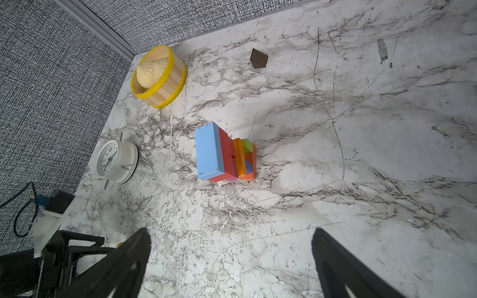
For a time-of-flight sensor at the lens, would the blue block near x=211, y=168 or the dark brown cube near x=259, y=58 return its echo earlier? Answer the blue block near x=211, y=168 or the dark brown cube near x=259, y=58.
the blue block

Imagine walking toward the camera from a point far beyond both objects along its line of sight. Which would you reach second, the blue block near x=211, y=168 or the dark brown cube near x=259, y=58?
the blue block

